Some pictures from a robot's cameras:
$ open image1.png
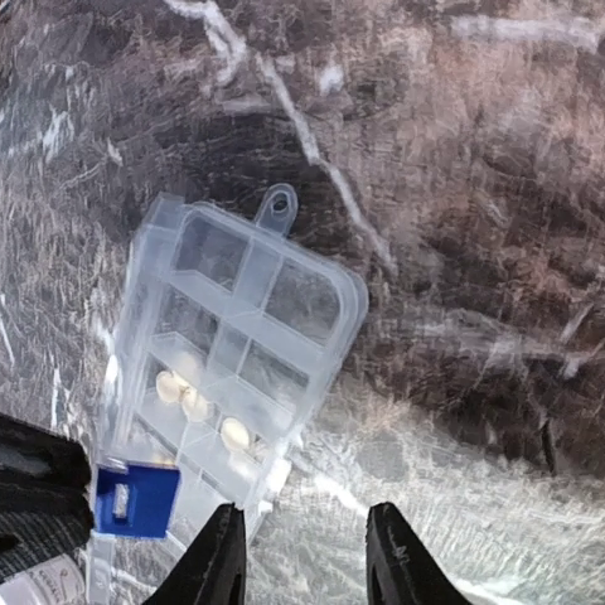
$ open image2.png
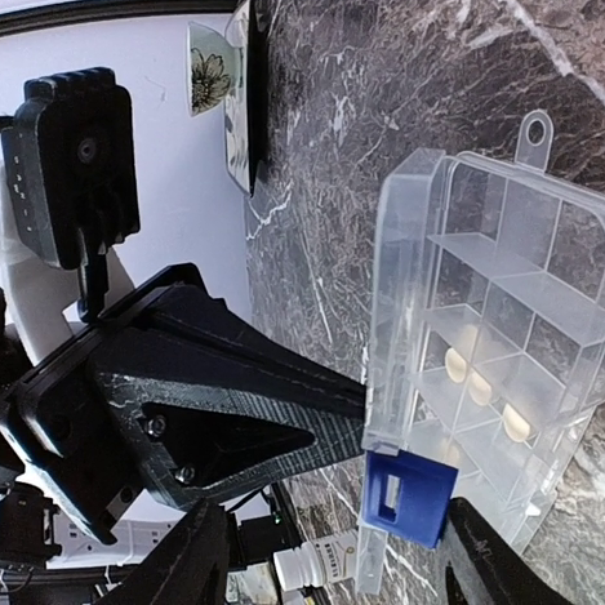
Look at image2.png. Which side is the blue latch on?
right
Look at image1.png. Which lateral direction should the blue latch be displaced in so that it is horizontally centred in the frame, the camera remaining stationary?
right
